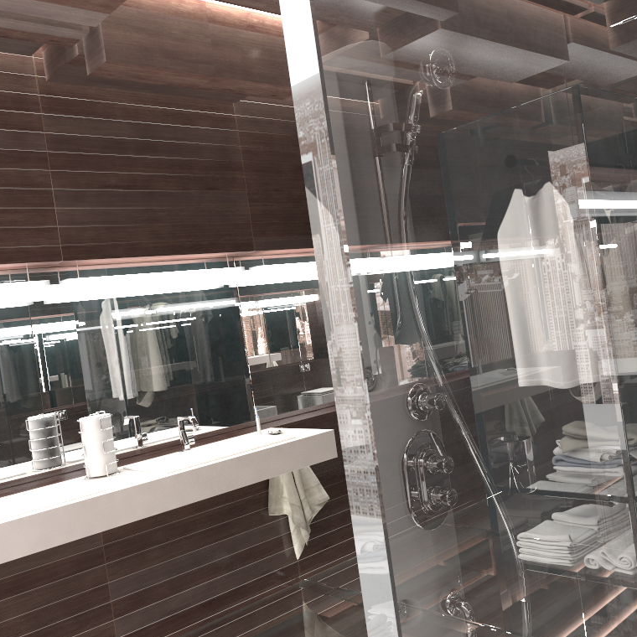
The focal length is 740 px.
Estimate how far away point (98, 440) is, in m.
3.05
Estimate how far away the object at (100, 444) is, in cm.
311.7
